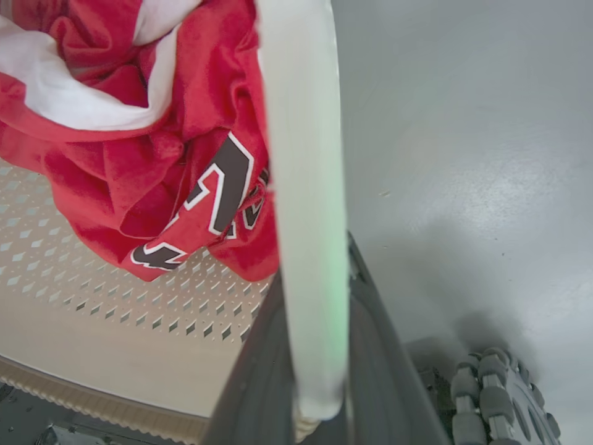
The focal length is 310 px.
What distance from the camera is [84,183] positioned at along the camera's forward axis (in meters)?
0.185

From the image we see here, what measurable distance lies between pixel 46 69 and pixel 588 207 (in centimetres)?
34.7

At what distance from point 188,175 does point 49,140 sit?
0.250 ft

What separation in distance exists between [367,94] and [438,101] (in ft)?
0.153

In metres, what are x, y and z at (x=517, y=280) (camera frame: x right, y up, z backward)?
(0.182, -0.048, -0.238)

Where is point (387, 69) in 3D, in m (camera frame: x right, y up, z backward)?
(0.058, 0.099, -0.191)

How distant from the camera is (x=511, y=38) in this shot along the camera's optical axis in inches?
6.62

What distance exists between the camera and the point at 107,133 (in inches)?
6.81

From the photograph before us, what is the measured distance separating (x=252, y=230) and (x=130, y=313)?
0.347 ft

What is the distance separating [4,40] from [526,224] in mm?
344

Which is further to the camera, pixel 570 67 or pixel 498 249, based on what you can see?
pixel 498 249

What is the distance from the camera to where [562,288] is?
23.1 centimetres

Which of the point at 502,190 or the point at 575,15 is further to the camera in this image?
the point at 502,190

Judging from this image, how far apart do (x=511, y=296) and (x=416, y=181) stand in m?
0.136

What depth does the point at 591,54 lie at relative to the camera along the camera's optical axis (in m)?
0.159

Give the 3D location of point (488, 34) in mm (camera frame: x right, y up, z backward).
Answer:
(115, 113, -171)

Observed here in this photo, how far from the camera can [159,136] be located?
187mm

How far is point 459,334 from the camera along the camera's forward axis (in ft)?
0.924

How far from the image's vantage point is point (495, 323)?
26.5cm

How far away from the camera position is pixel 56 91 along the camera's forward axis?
0.158 metres
